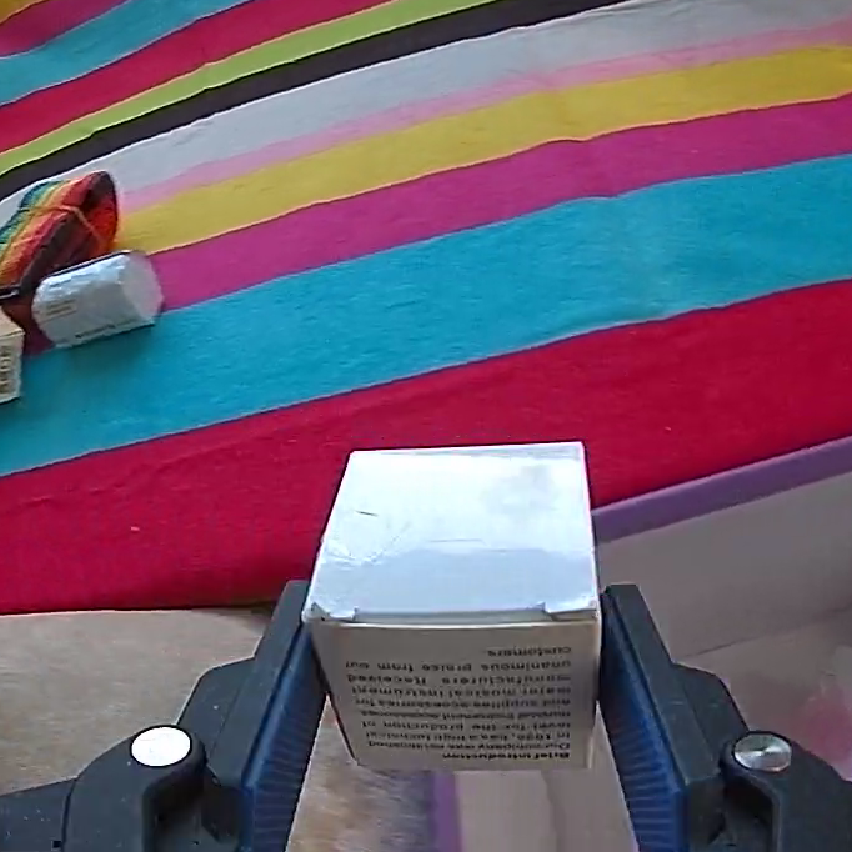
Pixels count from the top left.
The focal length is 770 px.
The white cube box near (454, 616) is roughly 3.9 cm across.
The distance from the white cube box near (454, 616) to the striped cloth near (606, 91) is 27.8 cm.
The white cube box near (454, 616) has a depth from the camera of 9.7 cm.
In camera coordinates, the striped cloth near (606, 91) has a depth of 31.2 cm.
